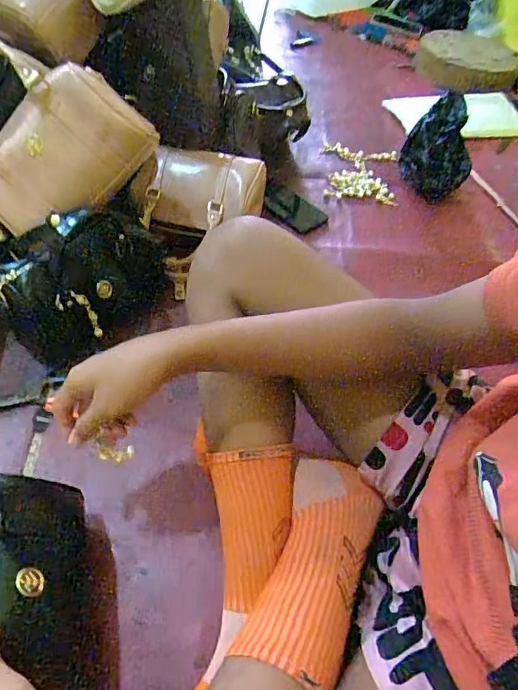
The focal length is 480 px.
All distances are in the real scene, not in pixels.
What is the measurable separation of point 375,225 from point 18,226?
26.95 inches

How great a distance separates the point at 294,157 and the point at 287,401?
764 millimetres

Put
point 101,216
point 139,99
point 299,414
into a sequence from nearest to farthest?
point 299,414, point 101,216, point 139,99

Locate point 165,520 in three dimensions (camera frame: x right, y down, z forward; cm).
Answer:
(-11.2, 21.0, 57.2)

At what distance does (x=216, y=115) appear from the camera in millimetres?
938

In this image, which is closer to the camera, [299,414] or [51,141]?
[299,414]

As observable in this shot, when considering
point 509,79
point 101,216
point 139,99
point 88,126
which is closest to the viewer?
point 88,126

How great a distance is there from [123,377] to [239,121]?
72.1 cm

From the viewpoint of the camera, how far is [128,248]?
70.9cm

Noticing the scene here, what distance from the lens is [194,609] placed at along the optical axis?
0.523 meters

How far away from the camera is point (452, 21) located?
1.779 metres

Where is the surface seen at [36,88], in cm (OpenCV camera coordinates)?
(-27.0, -31.0, 57.6)

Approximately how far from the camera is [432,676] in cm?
37.5

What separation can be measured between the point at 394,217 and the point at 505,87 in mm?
893

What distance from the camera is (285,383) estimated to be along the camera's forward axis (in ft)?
1.566

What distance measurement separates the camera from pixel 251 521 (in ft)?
1.590

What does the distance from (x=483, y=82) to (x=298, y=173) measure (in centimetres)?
89.0

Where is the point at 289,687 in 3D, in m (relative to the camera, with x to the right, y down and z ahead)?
(0.024, 0.278, 0.386)

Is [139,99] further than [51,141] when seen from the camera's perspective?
Yes

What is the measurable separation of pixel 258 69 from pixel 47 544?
120.4 cm

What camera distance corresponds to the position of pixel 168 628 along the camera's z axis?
1.654ft

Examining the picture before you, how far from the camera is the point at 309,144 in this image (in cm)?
113.0

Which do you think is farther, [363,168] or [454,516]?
[363,168]
